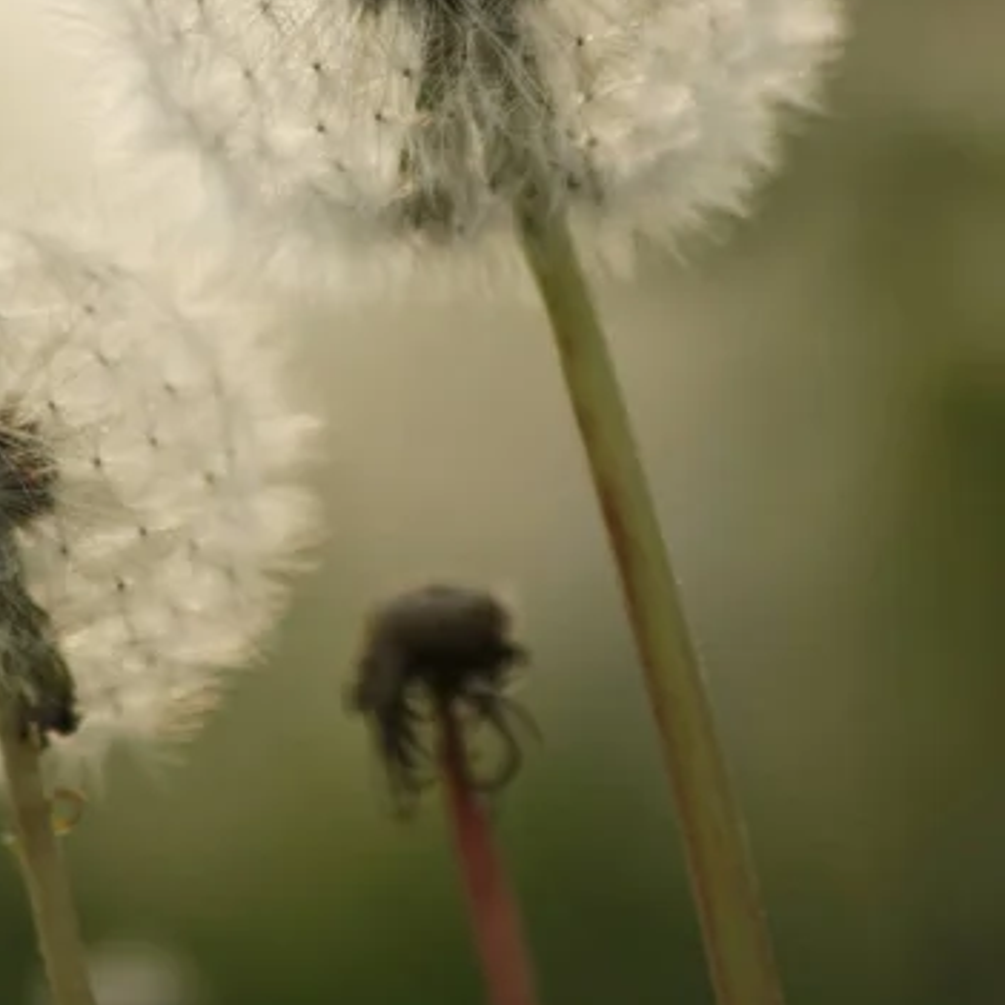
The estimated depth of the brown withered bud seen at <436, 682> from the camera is 21 centimeters.
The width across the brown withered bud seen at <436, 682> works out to 1 centimeter.
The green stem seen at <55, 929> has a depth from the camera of 20 centimeters.
